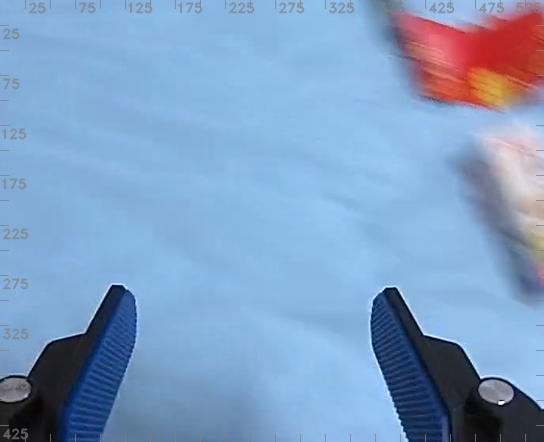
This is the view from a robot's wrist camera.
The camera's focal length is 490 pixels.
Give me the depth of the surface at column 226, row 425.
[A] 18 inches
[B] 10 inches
[B] 10 inches
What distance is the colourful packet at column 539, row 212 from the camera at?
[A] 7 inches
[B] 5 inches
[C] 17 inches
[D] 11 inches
[D] 11 inches
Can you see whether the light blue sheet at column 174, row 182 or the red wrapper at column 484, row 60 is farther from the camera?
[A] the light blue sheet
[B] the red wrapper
[B] the red wrapper
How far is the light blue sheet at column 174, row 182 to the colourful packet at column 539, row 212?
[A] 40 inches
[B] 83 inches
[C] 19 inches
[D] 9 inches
[D] 9 inches
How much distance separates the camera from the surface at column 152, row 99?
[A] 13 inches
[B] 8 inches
[A] 13 inches
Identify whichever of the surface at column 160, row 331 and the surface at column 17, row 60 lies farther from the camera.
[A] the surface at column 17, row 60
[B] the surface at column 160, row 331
[A] the surface at column 17, row 60
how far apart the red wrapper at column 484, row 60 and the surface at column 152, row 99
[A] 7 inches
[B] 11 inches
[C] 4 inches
[B] 11 inches
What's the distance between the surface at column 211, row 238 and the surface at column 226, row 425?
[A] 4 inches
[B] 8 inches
[A] 4 inches
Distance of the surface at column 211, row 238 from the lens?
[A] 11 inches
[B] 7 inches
[A] 11 inches
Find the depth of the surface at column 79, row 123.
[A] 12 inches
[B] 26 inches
[A] 12 inches
